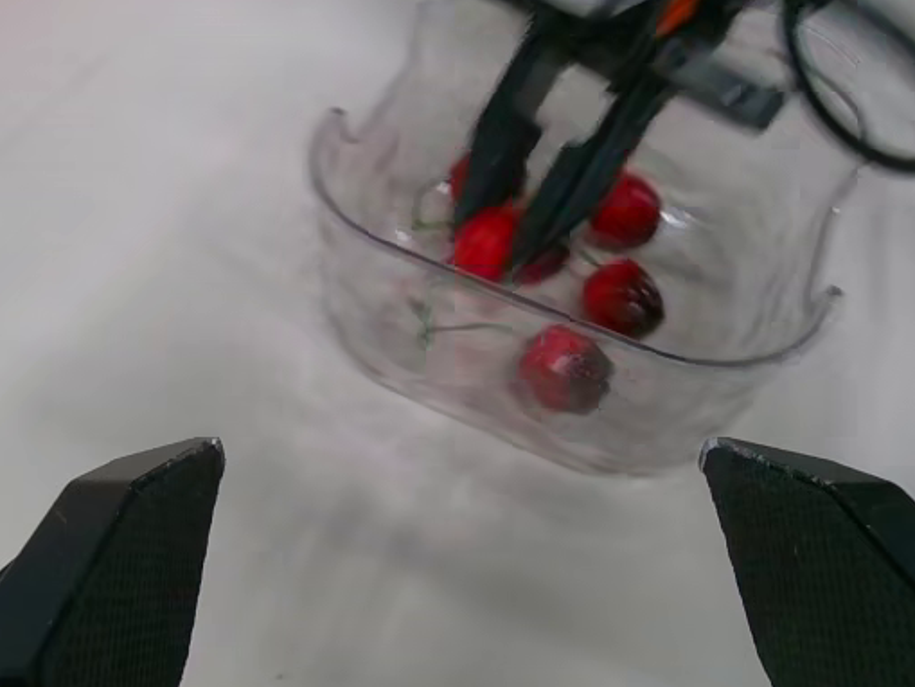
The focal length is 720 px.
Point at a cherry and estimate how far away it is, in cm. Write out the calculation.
Location: (622, 301)
Opposite edges: (595, 273), (651, 329)
Size in pixels = sqrt((651 - 595)^2 + (329 - 273)^2) = 79 px
Physical size ≈ 2.8 cm
Depth = focal length * physical size / size in pixels = 720 * 2.8 / 79 = 25.5 cm
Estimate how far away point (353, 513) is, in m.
0.21
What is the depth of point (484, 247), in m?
0.25
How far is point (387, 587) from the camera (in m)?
0.20
